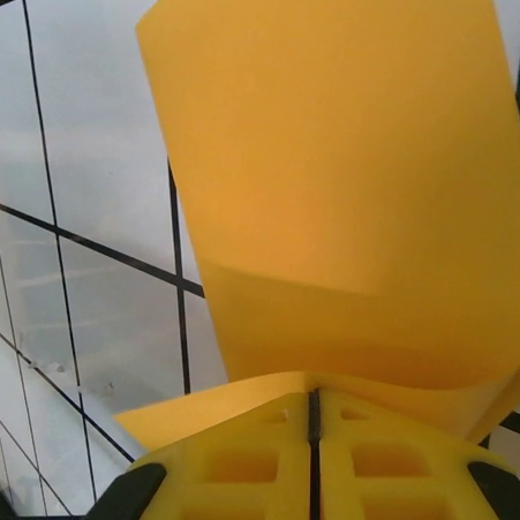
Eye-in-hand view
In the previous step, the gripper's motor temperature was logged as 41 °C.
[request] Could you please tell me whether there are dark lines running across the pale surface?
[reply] Yes, dark lines cross the pale surface.
[request] Move the end effector until it points at the curled paper @ (352, 174) — how far in each direction, sideways and vertical? I need it in cm. Digits only. Use signs: + is right and down.
[reply] [0.8, -4.4]
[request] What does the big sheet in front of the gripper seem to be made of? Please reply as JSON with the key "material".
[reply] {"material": "paper or thin card"}
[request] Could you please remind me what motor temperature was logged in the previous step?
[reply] The logged motor temperature was 41 °C.
[request] Estimate how much forward motion is left before the fingertips draw level with the curled paper @ (352, 174). I need it in cm. Digits only.
[reply] 2.4
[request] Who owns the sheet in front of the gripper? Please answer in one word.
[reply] Unknown
